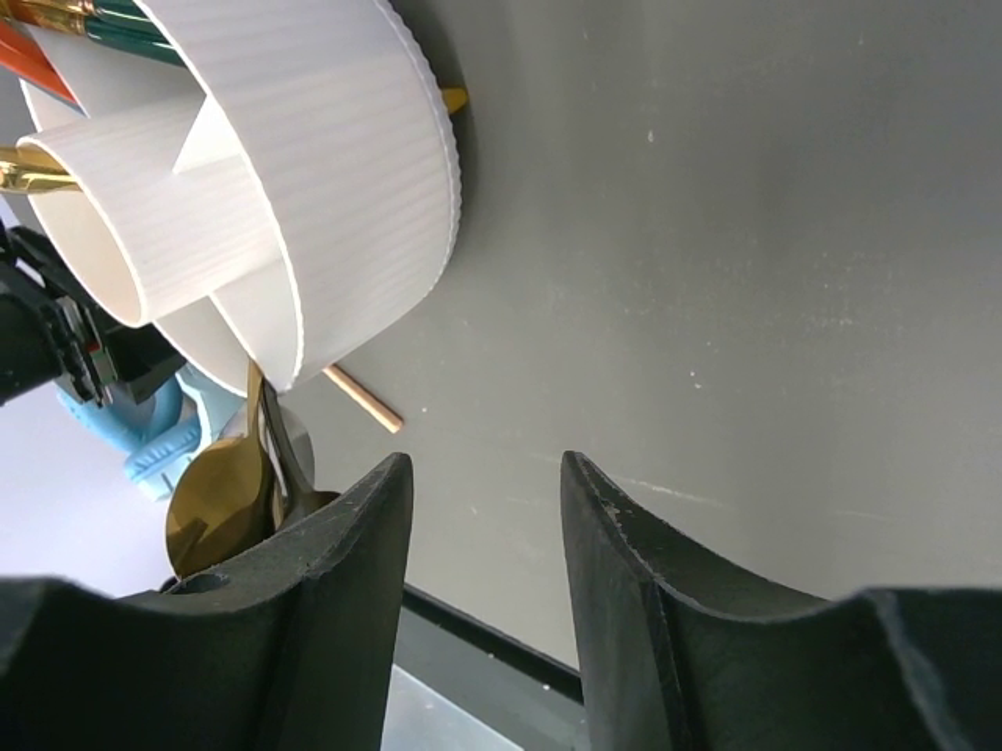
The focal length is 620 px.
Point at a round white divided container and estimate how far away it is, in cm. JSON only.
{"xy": [313, 172], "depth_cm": 16.7}
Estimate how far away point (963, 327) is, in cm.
16.0
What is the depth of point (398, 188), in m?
0.192
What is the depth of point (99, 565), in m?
0.844
